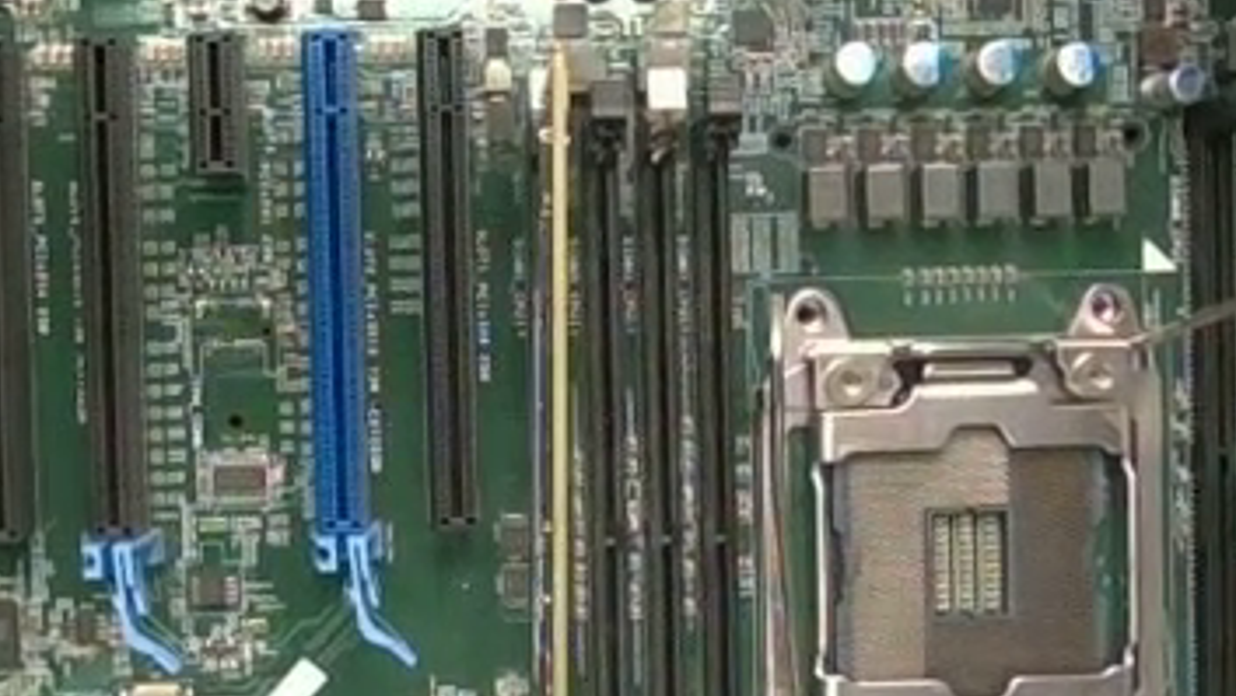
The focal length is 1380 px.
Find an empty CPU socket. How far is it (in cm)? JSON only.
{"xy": [971, 561], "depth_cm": 26.0}
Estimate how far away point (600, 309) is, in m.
0.258
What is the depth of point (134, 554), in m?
0.246
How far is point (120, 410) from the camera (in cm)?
25.1
